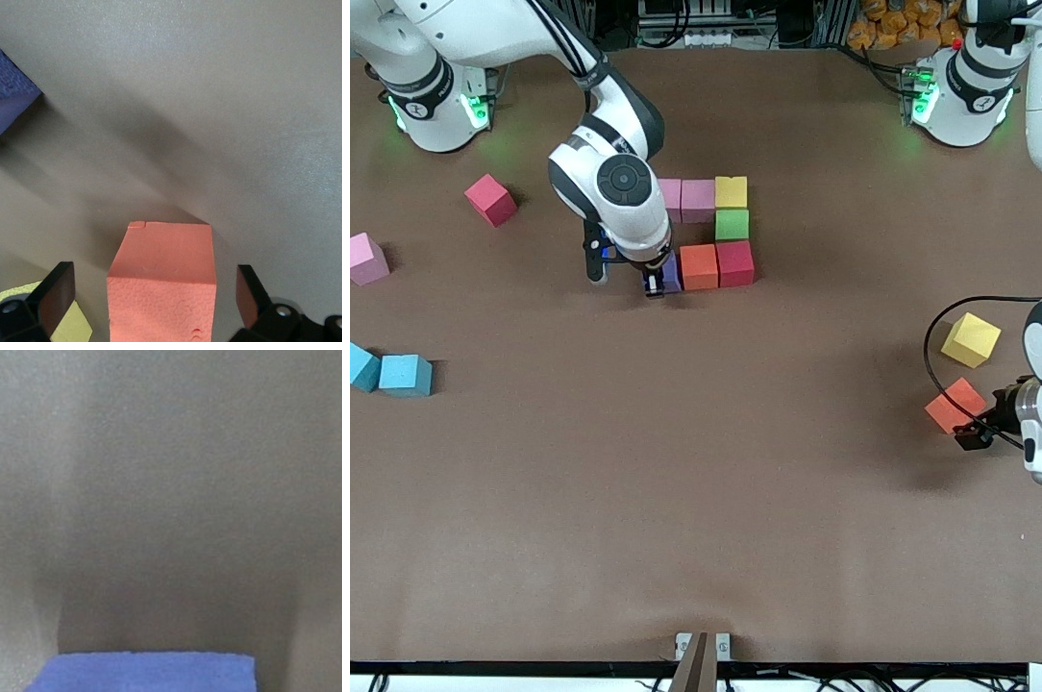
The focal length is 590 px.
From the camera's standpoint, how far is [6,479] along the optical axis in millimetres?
166

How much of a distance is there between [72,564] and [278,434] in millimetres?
70

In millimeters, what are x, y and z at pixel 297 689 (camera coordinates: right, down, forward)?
(39, 52, 181)

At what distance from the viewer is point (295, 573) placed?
176mm

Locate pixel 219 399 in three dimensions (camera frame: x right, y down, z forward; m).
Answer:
(0.014, -0.034, 0.166)

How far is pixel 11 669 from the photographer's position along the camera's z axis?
6.80 inches

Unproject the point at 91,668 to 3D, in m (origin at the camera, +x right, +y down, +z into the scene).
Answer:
(-0.019, 0.035, 0.141)

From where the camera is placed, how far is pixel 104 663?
0.145 metres

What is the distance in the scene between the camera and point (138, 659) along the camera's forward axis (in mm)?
149

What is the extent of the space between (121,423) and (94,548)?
36 mm

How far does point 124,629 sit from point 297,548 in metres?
0.056

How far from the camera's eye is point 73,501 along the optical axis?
0.168m

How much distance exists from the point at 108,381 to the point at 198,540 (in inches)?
2.02

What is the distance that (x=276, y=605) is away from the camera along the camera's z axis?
6.96 inches

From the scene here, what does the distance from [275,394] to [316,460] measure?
2.3 cm

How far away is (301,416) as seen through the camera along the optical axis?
168 mm

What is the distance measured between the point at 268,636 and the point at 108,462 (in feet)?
0.230

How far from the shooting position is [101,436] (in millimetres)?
166
